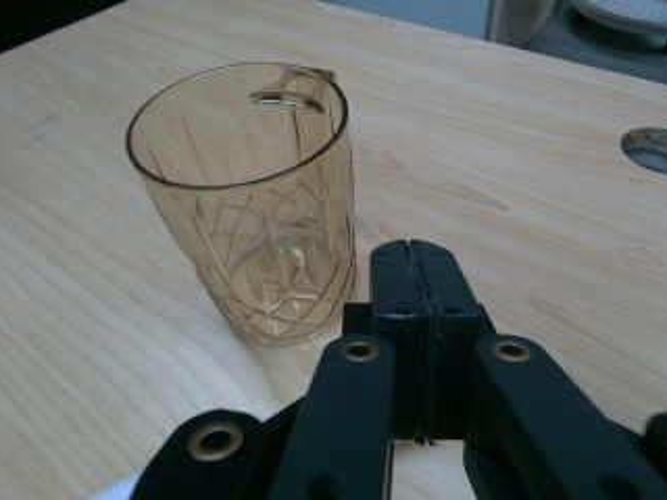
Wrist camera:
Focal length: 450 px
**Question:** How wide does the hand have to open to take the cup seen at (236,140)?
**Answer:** My estimate is 71 mm.

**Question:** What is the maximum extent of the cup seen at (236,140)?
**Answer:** 120 mm.

